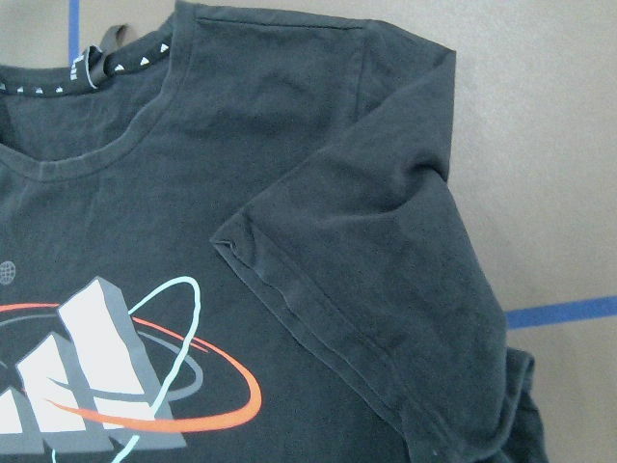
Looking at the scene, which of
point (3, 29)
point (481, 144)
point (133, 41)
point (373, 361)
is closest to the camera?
point (373, 361)

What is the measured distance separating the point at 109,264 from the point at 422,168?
219 millimetres

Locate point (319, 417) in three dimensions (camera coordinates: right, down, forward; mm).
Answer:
(6, 106, 253)

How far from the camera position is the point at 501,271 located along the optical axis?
0.24 m

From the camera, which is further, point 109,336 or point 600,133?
point 109,336

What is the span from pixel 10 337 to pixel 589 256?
1.245 feet

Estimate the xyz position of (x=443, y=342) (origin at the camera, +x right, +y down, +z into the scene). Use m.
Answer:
(0.066, 0.055, 0.218)

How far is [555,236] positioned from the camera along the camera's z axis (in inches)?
9.51

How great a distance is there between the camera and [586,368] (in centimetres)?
22.6

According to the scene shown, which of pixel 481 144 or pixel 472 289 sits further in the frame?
pixel 481 144

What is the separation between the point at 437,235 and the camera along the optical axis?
0.23m

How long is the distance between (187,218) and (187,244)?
0.02 m

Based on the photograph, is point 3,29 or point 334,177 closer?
point 334,177

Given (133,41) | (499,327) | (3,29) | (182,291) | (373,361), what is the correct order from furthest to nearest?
(3,29)
(133,41)
(182,291)
(373,361)
(499,327)

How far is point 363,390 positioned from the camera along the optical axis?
248 millimetres

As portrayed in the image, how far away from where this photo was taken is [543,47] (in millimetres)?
263

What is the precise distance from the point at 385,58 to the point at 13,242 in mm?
299

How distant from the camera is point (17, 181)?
34.1 centimetres

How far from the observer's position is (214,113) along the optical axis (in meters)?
0.31

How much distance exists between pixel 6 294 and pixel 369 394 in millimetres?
273

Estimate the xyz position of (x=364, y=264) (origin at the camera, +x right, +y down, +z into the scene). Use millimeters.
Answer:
(30, 19, 238)

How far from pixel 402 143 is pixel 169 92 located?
0.18m

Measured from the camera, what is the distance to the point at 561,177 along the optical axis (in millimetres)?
247
